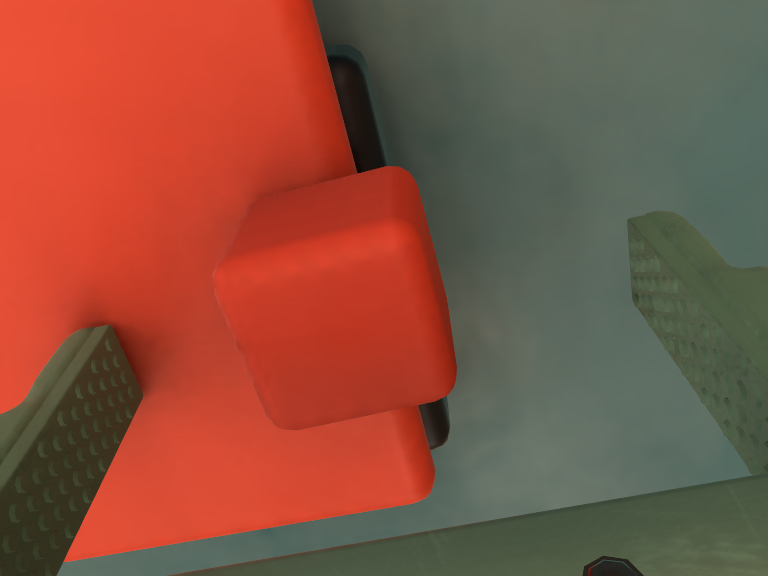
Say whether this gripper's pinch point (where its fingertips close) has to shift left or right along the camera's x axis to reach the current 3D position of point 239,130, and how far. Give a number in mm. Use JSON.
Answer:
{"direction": "left", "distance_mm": 25}

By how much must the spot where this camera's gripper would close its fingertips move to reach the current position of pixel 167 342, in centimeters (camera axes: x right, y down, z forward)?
(-4.5, 0.7, 0.3)

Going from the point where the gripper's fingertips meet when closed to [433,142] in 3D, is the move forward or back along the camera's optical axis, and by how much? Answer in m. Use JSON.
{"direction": "forward", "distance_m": 0.027}

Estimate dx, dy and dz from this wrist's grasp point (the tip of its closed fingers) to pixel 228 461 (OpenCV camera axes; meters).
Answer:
(-0.035, 0.037, 0.018)

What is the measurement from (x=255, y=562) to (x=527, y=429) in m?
0.167

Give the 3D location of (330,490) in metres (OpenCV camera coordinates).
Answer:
(-0.013, 0.050, 0.175)

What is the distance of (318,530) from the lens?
0.797 ft

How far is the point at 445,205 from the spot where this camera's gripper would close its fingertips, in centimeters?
4.8

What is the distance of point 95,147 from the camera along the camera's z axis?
0.135m

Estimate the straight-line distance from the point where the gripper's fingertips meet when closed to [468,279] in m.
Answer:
0.053

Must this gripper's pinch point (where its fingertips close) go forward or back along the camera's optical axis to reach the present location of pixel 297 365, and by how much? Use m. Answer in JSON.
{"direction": "back", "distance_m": 0.037}

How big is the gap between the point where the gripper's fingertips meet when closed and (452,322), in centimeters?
5.7

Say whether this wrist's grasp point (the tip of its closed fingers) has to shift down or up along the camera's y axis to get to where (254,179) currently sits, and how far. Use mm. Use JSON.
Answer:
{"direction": "up", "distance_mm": 26}

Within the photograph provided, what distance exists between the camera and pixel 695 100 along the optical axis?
17.4 centimetres

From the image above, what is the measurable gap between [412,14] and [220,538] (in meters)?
0.182

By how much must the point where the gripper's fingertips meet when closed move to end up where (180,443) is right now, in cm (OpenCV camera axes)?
(-4.6, 3.2, 1.6)

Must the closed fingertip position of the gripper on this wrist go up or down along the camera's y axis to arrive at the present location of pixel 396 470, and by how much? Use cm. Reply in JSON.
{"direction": "down", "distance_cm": 3.9}

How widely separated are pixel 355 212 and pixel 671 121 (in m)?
0.103

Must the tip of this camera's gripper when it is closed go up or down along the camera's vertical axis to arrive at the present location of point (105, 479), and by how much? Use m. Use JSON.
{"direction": "down", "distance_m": 0.042}

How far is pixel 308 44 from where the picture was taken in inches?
5.07
